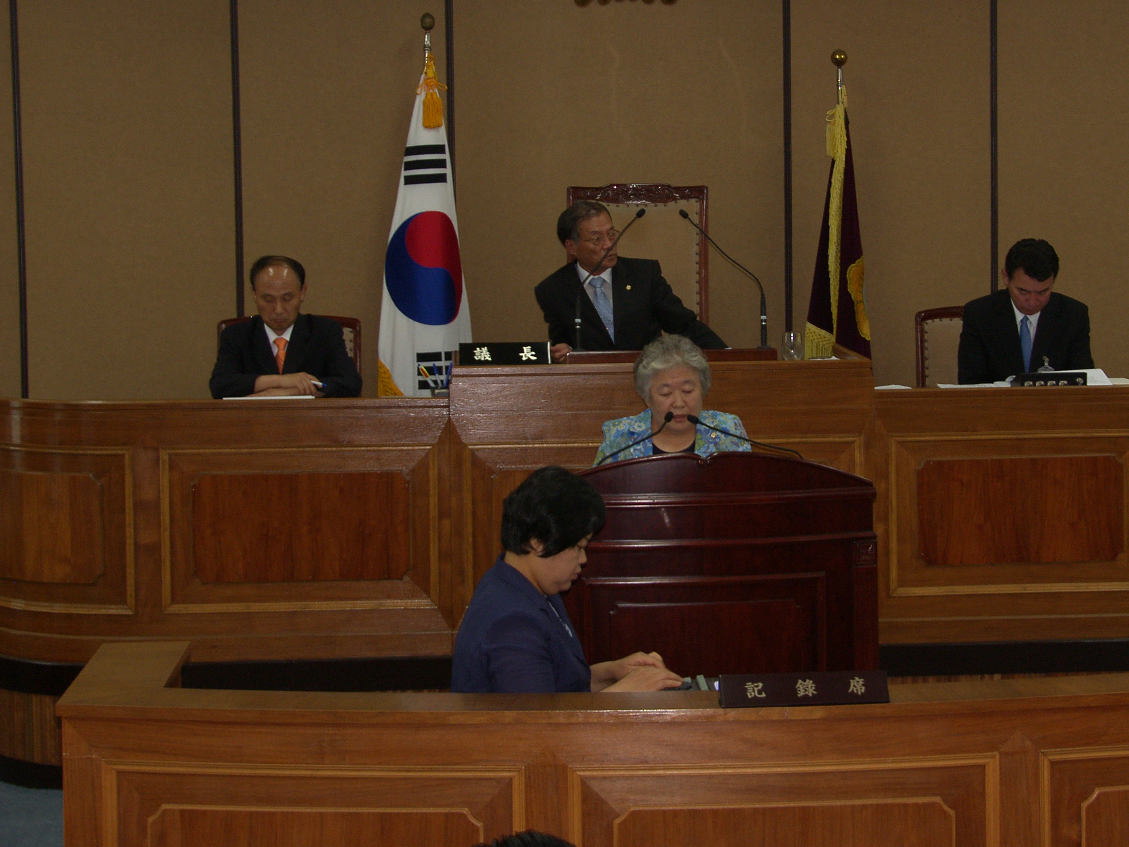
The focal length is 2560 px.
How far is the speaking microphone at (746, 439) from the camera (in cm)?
688.0
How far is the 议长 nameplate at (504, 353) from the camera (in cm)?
812.0
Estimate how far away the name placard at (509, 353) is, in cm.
812.0
